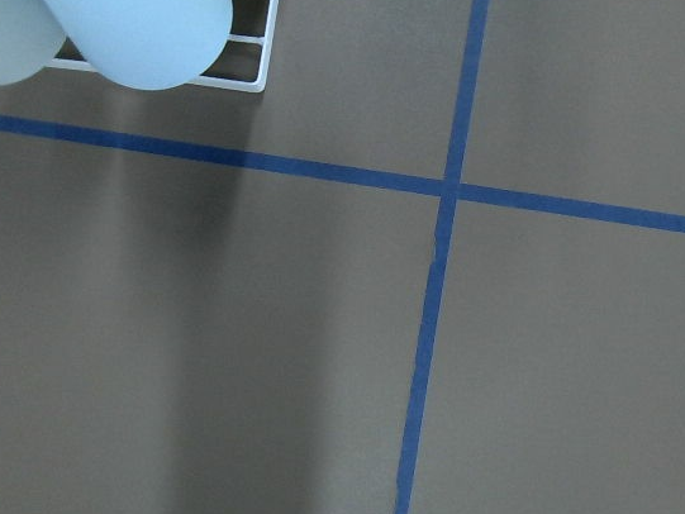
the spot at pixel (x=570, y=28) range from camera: 344 mm.
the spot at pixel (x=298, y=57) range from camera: 355 mm.
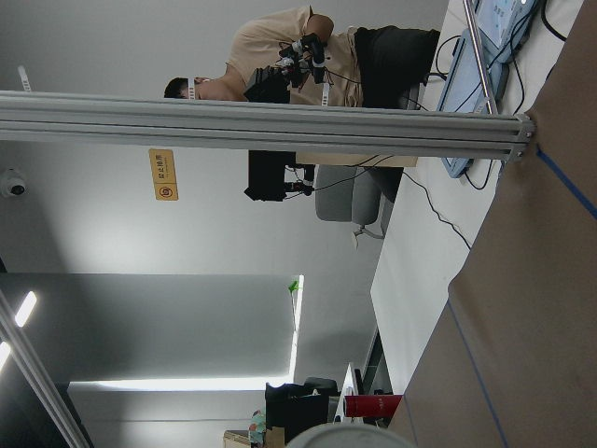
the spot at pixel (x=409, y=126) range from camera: 610 mm.
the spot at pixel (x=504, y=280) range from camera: 709 mm.
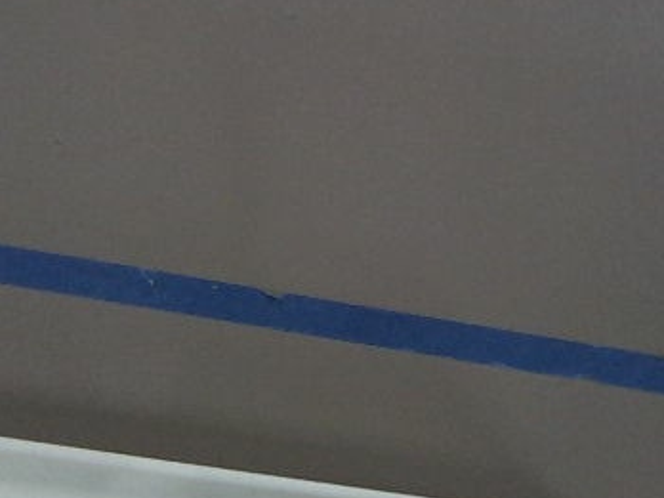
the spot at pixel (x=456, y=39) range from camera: 240 mm.
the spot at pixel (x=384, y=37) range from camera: 239 mm.
